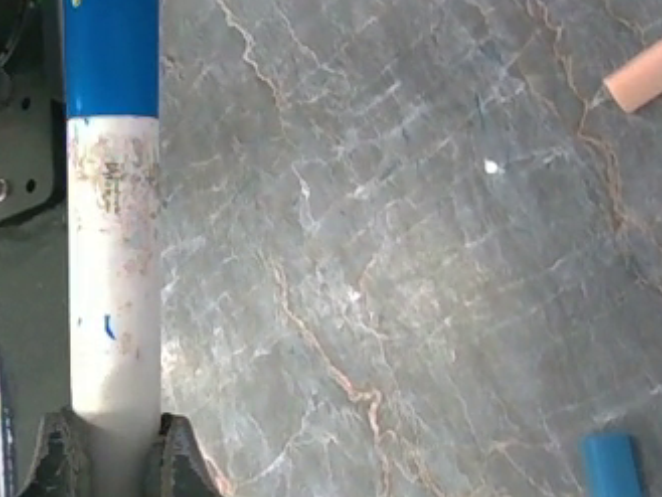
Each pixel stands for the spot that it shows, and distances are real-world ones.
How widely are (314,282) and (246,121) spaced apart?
0.070 m

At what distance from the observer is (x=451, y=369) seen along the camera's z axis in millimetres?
279

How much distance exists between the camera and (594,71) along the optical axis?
0.905 feet

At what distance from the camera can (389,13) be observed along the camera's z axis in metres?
0.312

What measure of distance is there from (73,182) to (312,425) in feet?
0.593

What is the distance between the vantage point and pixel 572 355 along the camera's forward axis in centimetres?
26.3

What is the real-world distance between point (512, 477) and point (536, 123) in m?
0.105

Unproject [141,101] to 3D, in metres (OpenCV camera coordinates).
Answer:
(-0.029, -0.023, 0.134)

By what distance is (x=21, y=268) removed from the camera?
1.238ft

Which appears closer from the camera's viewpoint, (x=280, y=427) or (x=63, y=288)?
(x=280, y=427)

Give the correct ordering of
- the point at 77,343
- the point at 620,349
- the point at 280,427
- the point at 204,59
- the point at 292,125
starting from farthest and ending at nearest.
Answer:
the point at 204,59 → the point at 292,125 → the point at 280,427 → the point at 620,349 → the point at 77,343

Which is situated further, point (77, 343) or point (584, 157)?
point (584, 157)

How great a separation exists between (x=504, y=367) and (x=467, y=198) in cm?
5.3

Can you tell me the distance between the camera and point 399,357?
287 mm

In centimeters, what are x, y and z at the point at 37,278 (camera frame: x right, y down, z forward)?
(-13.0, 1.2, 37.1)

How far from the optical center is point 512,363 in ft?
0.887

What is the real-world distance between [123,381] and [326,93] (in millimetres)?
203

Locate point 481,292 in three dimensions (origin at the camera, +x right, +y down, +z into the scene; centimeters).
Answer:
(4.4, 1.4, 27.9)

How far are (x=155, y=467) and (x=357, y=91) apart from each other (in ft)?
0.722

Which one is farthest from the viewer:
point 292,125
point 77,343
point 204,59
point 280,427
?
point 204,59

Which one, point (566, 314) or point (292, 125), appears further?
point (292, 125)

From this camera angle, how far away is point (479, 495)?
0.875ft

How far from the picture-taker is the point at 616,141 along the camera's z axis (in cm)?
26.9
